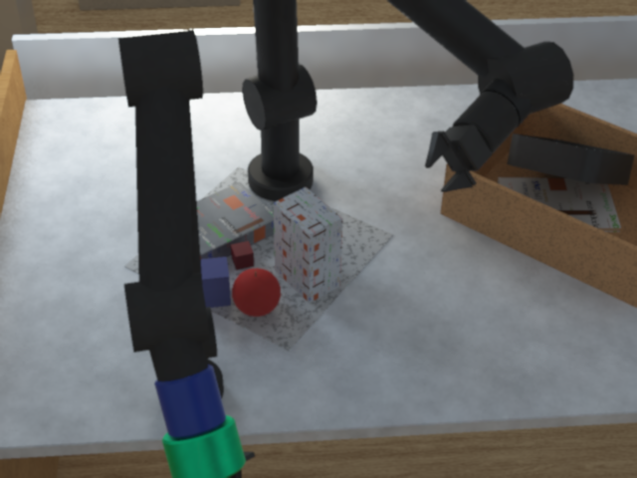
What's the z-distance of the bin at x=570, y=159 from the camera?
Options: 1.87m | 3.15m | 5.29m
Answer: 1.87m
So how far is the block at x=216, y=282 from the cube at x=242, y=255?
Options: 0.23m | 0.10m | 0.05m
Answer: 0.10m
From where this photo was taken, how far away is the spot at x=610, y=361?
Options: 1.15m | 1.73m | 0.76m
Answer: 1.73m
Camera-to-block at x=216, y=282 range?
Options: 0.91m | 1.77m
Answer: 1.77m
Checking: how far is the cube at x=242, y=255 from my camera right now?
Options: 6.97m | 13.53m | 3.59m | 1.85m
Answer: 1.85m
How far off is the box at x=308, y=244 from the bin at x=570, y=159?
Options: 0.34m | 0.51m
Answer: 0.51m
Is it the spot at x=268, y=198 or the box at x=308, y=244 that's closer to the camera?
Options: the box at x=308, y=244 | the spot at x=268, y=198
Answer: the box at x=308, y=244
